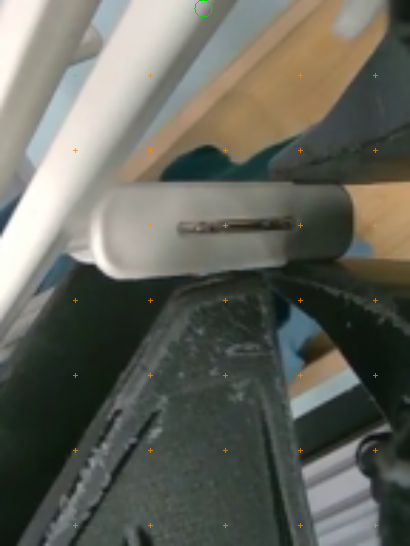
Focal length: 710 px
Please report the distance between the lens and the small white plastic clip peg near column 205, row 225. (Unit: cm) around 12.5cm
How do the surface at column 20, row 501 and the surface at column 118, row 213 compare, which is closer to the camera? the surface at column 118, row 213
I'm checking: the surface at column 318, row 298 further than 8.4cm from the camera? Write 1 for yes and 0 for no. 1
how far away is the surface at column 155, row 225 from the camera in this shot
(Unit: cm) around 12.1cm
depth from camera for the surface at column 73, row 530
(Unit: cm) around 10.4cm
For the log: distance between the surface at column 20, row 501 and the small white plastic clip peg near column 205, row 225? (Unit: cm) around 8.8cm
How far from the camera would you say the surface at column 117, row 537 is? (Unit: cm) around 10.6cm
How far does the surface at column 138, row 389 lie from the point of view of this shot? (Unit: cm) around 10.3cm
